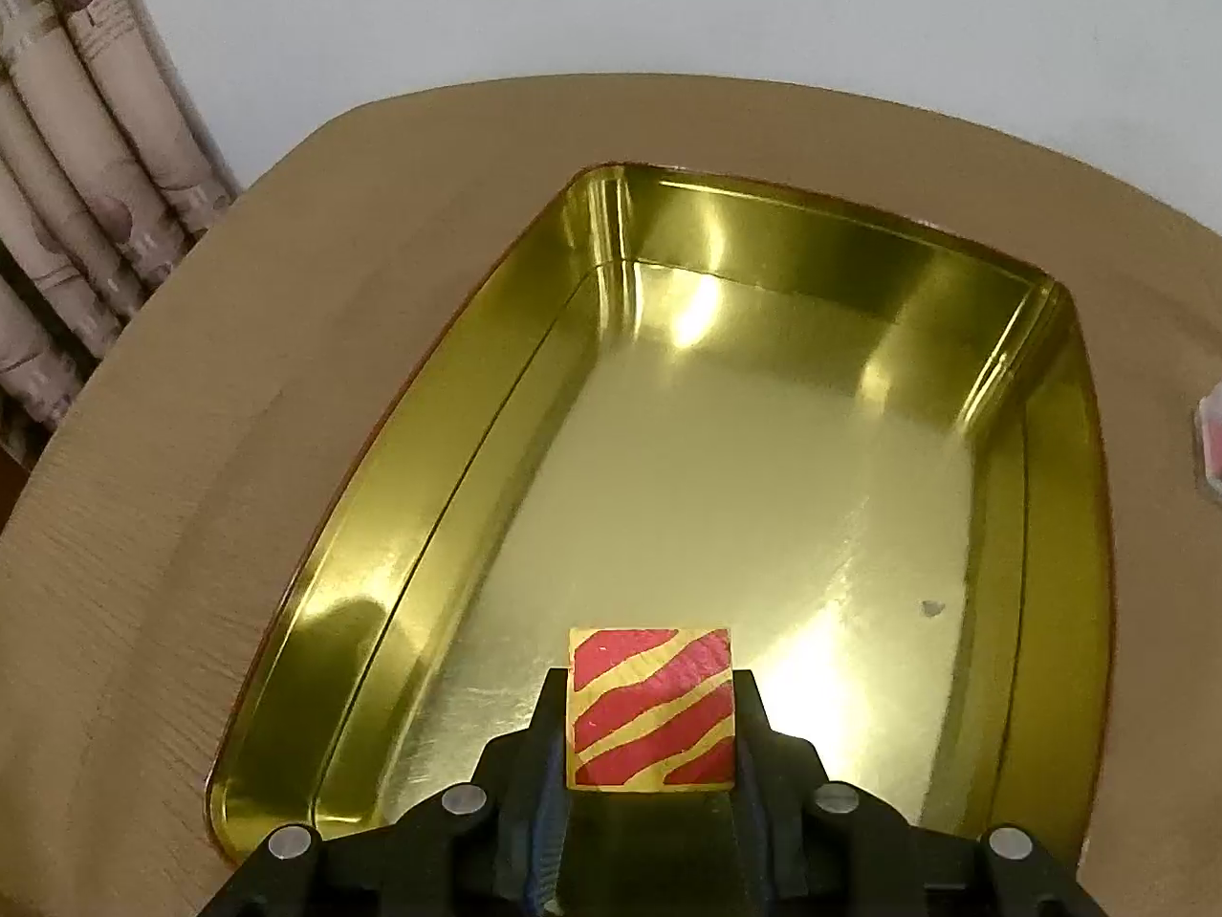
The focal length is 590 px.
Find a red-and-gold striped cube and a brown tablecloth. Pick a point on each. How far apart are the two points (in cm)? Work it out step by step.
Red-and-gold striped cube: at (652, 707), depth ≈ 10.7 cm
Brown tablecloth: at (176, 479), depth ≈ 20.4 cm
Offset across the image ≈ 22.2 cm
Depth offset = 20.4 - 10.7 = 9.7 cm
Straight-line distance = √(offset across the image² + depth offset²) = √(22.2² + 9.7²) = 24.2 cm
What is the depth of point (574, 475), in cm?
18.0
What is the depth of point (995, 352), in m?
0.184
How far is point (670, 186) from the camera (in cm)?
18.6
